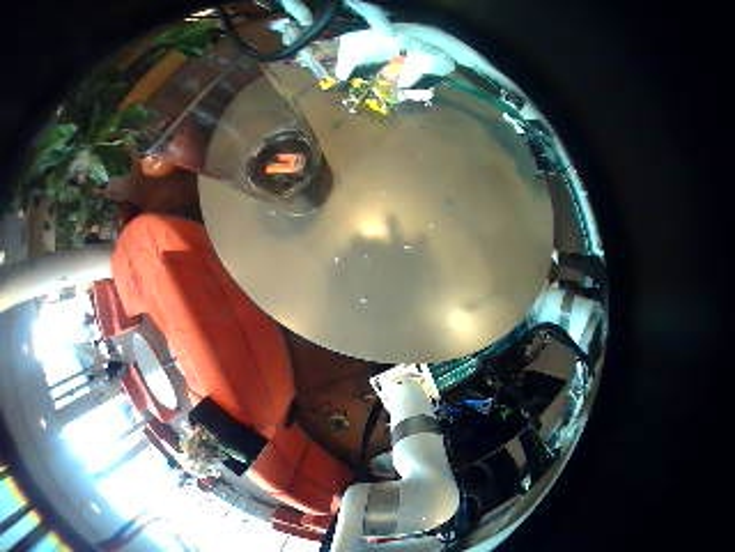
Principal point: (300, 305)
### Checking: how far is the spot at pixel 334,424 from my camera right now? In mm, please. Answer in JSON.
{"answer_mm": 1239}

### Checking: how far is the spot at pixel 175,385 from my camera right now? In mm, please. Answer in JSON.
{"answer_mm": 1262}

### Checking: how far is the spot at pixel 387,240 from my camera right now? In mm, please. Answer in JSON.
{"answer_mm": 244}

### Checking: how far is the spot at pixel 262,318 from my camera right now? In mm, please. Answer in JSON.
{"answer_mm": 1008}

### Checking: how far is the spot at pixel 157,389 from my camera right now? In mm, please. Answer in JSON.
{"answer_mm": 1368}

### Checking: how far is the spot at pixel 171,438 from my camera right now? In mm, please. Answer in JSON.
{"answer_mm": 2020}

